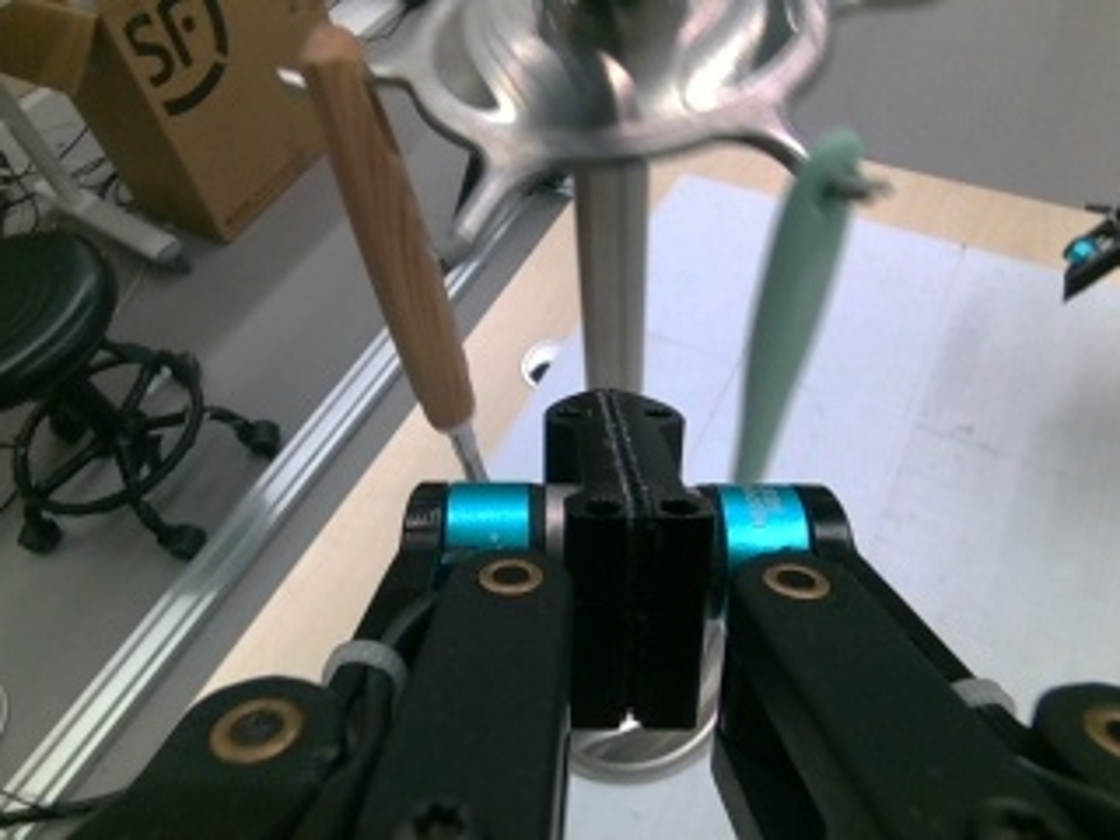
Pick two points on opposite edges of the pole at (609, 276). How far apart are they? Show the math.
Actual size: about 1.8 cm
Endpoints: (582, 276), (645, 276)
Size in pixels = 645 - 582 = 63 px
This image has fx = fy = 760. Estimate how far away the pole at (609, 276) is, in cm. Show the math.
Distance = focal length * actual size / size in pixels = 760 * 1.8 / 63 = 21.7 cm
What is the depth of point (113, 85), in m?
1.413
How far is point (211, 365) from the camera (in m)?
1.495
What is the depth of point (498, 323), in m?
0.656
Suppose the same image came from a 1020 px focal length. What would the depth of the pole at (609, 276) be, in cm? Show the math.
Distance = focal length * actual size / size in pixels = 1020 * 1.8 / 63 = 29.1 cm
